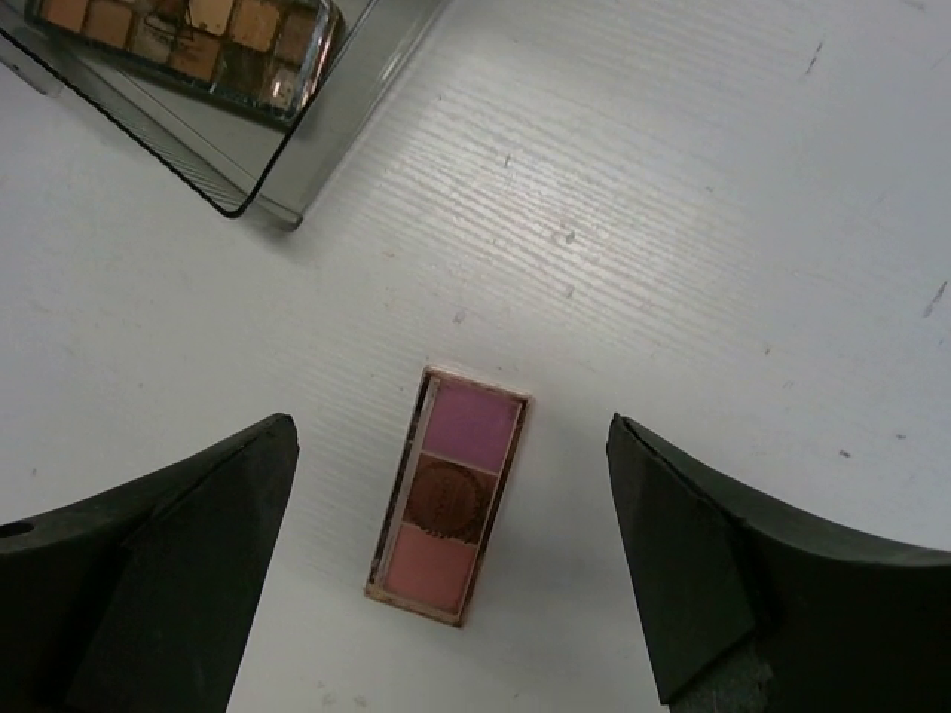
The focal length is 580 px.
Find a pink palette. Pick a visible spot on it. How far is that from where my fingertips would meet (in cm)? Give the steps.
Where the fingertips would meet: at (451, 430), depth: about 14.9 cm
Pink palette: at (467, 422), depth: about 24.5 cm
Ahead = object depth - fingertip depth = 24.5 - 14.9 = 9.6 cm
Right of the fingertips: about 0.3 cm
Down from the fingertips: about 0.7 cm
Straight-line distance = sqrt(ahead^2 + right^2 + down^2) = sqrt(9.6^2 + 0.3^2 + 0.7^2) = 9.6 cm
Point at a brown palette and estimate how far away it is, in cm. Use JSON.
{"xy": [253, 52], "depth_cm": 24.0}
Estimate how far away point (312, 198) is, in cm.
25.1
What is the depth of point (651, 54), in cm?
23.0
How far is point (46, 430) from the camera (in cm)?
27.5
